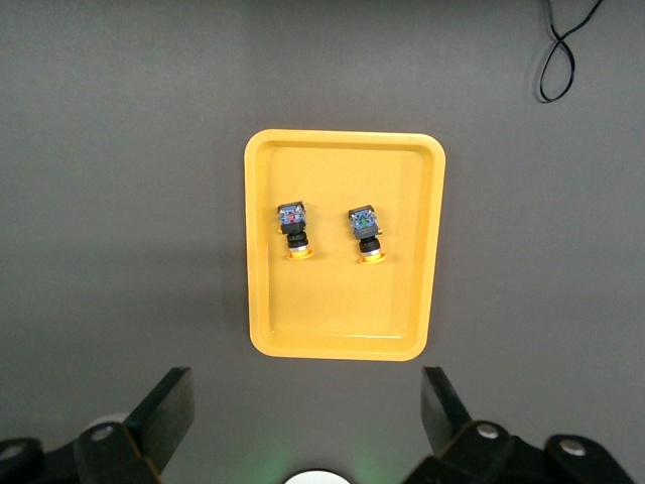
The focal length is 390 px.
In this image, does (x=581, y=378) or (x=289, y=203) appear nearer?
(x=289, y=203)

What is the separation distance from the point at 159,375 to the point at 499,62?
69.0cm

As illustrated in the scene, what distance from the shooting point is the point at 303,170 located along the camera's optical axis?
0.55 m

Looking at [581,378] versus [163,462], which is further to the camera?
[581,378]

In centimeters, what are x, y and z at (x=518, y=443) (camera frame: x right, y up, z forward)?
(5.2, -5.4, 10.4)

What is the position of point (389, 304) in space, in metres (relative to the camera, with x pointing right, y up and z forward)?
(0.098, -0.092, 0.595)

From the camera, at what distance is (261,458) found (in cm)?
68.2

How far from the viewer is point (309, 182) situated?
549 millimetres

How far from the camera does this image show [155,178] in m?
0.56

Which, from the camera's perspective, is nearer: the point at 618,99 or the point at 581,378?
the point at 618,99

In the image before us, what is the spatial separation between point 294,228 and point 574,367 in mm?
496

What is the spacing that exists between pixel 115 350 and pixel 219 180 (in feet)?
1.10

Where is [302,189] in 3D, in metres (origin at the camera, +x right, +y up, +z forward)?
(-0.032, 0.077, 0.552)

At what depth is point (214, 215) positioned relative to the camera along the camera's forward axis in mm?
568

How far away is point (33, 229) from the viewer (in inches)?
22.92

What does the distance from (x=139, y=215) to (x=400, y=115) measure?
399 millimetres

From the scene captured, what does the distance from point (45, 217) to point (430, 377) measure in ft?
2.09

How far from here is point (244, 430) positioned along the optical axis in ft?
2.19

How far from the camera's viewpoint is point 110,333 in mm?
625

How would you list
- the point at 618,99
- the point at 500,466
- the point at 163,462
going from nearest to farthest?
1. the point at 500,466
2. the point at 163,462
3. the point at 618,99

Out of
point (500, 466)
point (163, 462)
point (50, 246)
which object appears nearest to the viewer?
point (500, 466)

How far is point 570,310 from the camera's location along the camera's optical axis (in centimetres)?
58.8

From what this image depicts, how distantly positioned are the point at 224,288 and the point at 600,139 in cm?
57.1
